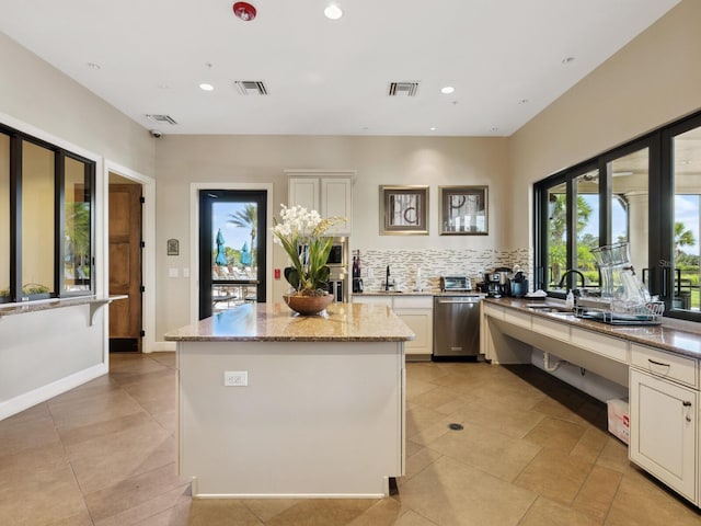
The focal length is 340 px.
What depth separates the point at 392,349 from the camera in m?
1.85

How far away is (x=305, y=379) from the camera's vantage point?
1853 millimetres

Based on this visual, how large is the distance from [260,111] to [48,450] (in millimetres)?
3796

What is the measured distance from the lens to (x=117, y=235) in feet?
16.1

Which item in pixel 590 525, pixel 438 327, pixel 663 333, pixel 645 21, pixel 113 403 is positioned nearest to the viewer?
pixel 590 525

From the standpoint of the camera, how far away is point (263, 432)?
1.85m

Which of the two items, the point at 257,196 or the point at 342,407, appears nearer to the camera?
the point at 342,407

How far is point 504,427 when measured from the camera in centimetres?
271

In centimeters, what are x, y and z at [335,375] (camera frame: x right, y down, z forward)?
(-8, 61, 185)

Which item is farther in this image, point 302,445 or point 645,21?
point 645,21

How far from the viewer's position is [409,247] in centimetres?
504

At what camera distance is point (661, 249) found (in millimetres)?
2645

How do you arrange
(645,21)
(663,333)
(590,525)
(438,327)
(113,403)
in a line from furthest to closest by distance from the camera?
(438,327) > (113,403) > (645,21) > (663,333) > (590,525)

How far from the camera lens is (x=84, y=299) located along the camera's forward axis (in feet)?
11.4

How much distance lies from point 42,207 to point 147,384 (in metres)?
2.05

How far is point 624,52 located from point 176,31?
372 centimetres

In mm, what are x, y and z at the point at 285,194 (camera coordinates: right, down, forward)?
(-949, -997, 5000)

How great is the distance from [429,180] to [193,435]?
4346mm

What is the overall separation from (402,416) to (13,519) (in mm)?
2032

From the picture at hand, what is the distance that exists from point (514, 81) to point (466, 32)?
106 centimetres

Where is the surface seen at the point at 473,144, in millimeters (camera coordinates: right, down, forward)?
(1813, -1749, 5051)

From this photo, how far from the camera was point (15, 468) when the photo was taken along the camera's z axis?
2168mm
